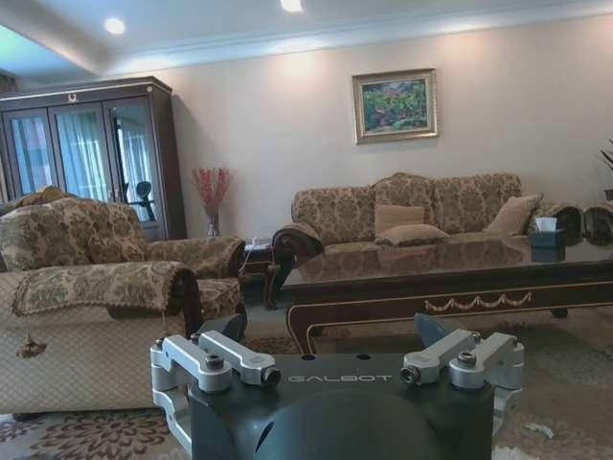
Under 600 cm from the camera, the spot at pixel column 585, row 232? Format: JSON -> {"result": true}
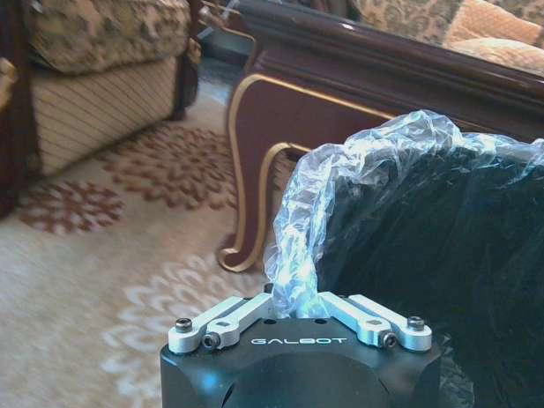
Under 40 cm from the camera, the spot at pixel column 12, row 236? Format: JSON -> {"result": false}
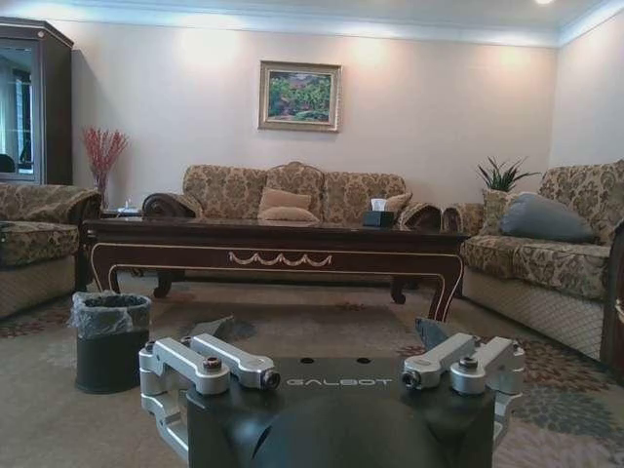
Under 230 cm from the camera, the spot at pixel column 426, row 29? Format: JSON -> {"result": false}
